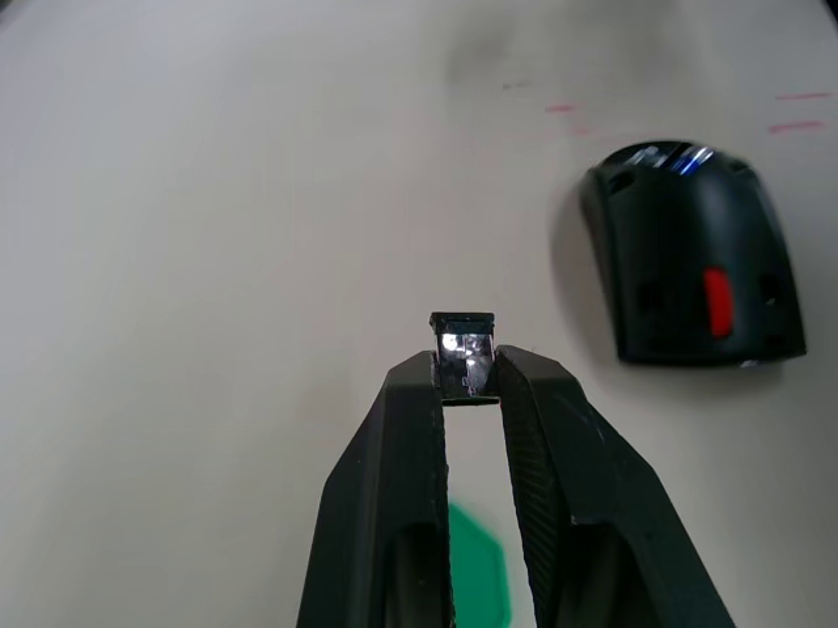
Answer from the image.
Operator: What's the minimum gripper opening that fits around the tiny receiver? Answer in a sentence.
Robot: The width across the tiny receiver works out to 1.1 centimeters.
Operator: Give me the longest visible dimension of the tiny receiver. Answer in a sentence.
Robot: The length of the tiny receiver is about 1.8 centimeters.
Operator: How far back from the lens is the tiny receiver? Answer in a sentence.
Robot: The camera is separated from the tiny receiver by 10.1 centimeters.
